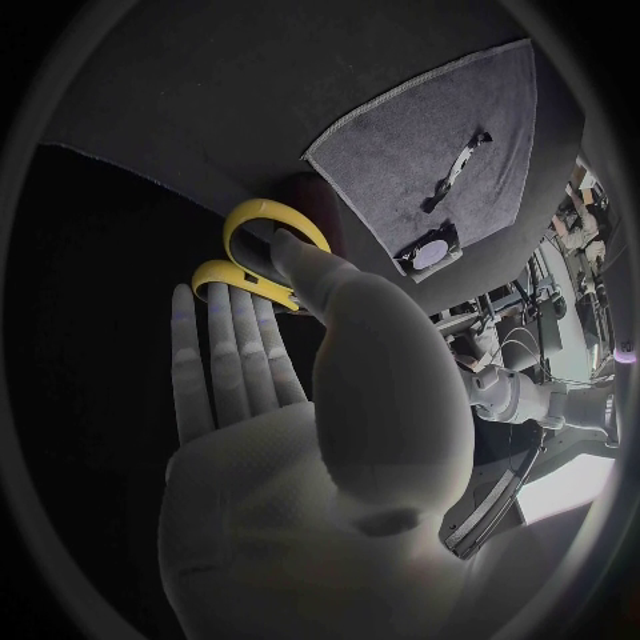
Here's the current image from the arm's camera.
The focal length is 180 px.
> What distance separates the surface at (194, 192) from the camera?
0.163 meters
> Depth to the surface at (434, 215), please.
0.236 meters
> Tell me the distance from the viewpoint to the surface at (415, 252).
0.309 meters
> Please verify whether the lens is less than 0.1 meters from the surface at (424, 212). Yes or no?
no
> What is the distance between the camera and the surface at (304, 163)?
0.167 meters
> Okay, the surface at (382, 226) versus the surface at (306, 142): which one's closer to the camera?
the surface at (306, 142)
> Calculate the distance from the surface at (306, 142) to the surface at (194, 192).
0.136 meters
